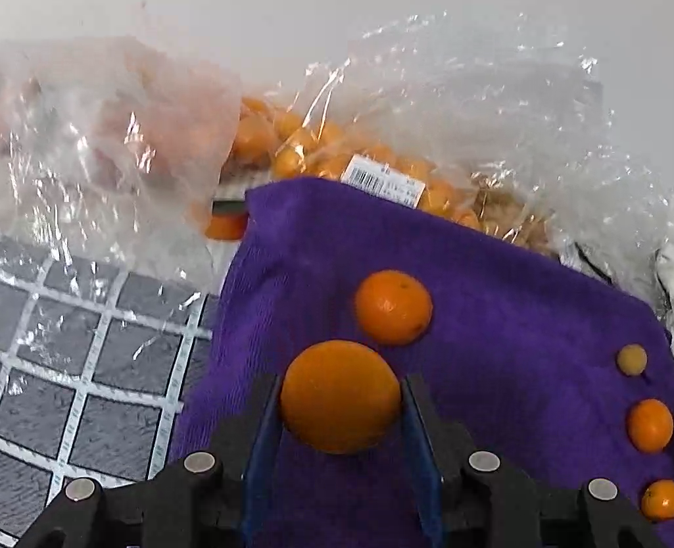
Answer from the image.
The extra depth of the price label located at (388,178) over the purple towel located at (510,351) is 4 centimeters.
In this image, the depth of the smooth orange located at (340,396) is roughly 10 centimeters.
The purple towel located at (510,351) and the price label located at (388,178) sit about 15 centimeters from each other.
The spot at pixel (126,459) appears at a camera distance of 13 centimeters.
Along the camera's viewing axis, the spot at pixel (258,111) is 29 centimeters out.
